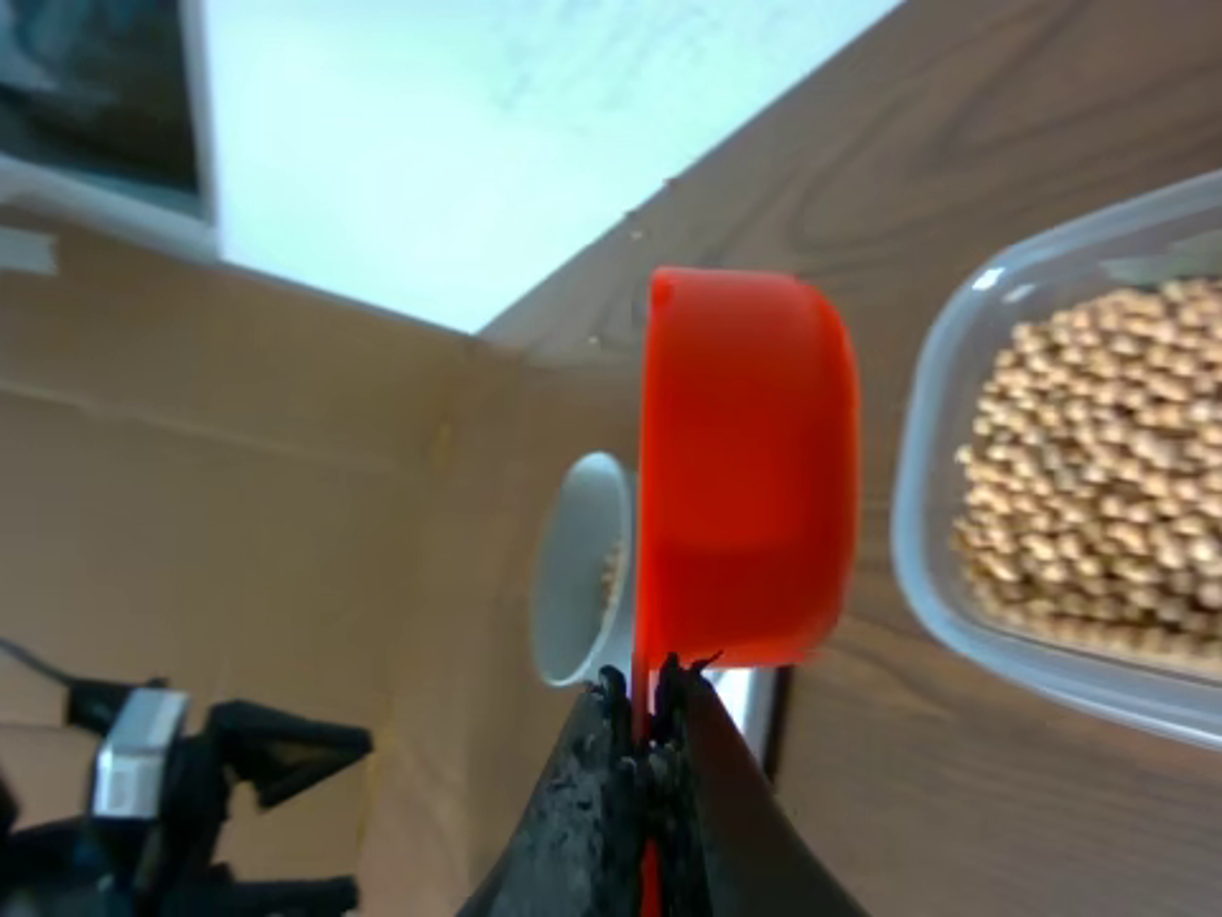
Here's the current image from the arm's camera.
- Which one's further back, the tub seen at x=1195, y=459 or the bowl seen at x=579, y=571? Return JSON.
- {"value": "bowl"}
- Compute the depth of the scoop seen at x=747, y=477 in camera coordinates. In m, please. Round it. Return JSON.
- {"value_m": 0.10}
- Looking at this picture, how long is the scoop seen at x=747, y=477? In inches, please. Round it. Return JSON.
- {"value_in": 2}
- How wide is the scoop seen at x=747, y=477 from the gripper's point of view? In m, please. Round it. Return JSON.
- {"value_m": 0.03}
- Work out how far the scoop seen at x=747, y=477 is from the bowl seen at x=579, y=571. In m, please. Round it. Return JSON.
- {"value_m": 0.39}
